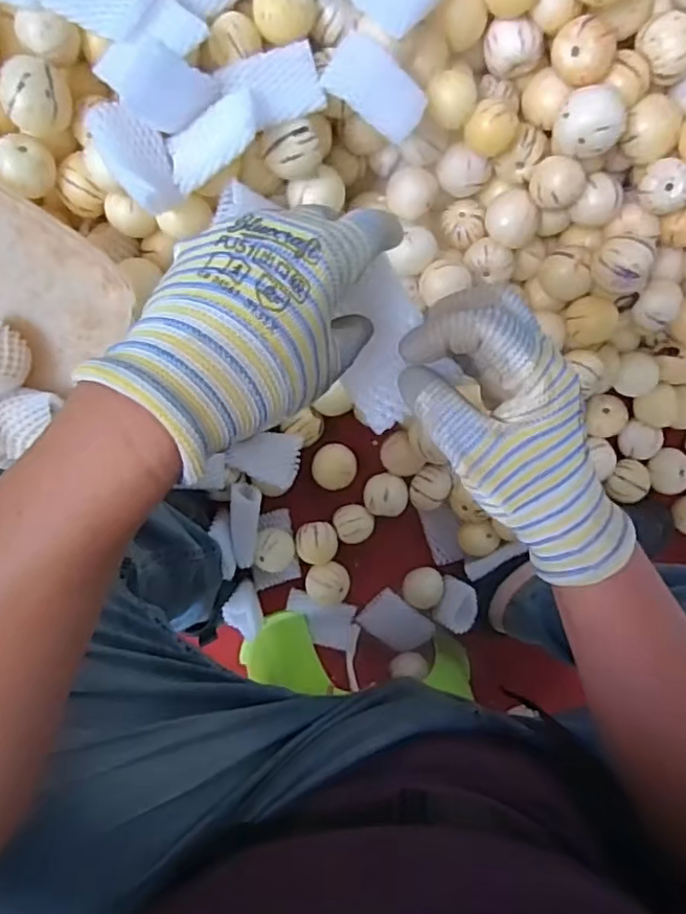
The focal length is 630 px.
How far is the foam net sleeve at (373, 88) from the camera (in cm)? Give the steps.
Edges: (333, 51), (421, 121)
Actual size ~ 9.4 cm
Apparent size = sqrt((421 - 333)**2 + (121 - 51)**2) = 112 px
Distance = focal length * actual size / apparent size = 630 * 9.4 / 112 = 52.9 cm
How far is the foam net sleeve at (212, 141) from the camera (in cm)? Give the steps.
Edges: (172, 173), (254, 107)
Actual size ~ 8.5 cm
Apparent size = sqrt((254 - 172)**2 + (173 - 107)**2) = 105 px
Distance = focal length * actual size / apparent size = 630 * 8.5 / 105 = 51.0 cm
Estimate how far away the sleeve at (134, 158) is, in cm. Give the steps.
Edges: (105, 102), (168, 210)
Actual size ~ 10.1 cm
Apparent size = sqrt((168 - 105)**2 + (210 - 102)**2) = 125 px
Distance = focal length * actual size / apparent size = 630 * 10.1 / 125 = 50.9 cm
